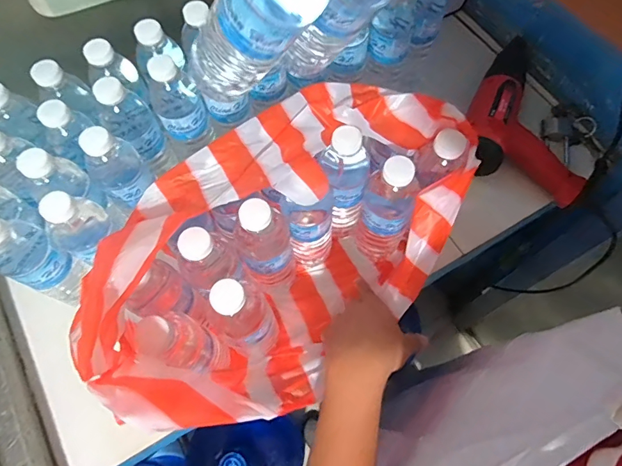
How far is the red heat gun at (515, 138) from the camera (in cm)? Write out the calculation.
Endpoints: (499, 52), (566, 206)
True size ~ 25.2 cm
Size in the image = sqrt((566 - 499)**2 + (206 - 52)**2) = 168 px
Focal length ~ 420 px
Depth = focal length * true size / size in the image = 420 * 25.2 / 168 = 63.0 cm
